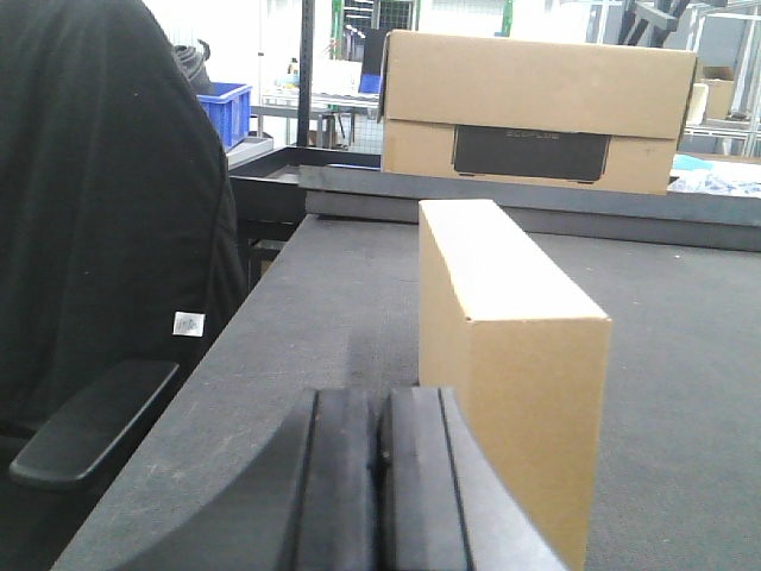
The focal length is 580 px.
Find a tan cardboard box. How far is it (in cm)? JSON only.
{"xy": [577, 115], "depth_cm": 91.4}
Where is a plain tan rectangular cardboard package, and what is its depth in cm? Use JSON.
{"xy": [514, 336], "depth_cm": 21.5}
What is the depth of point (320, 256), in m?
0.780
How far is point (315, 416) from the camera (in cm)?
9.5
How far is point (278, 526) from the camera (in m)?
0.070
